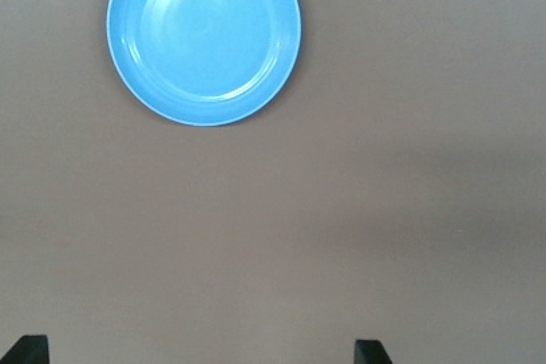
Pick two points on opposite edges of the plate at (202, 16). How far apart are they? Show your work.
Real span ≈ 19.8 cm
Edges: (107, 26), (300, 26)
Span in the image = 300 - 107 = 193 px
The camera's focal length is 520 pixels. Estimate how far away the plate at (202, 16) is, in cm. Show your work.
Depth = focal length × real span / span in the image = 520 × 19.8 / 193 = 53.3 cm
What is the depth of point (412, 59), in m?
0.552
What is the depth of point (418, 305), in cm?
62.3
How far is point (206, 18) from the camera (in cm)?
54.1
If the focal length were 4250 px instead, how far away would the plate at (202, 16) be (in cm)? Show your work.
Depth = focal length × real span / span in the image = 4250 × 19.8 / 193 = 436.0 cm
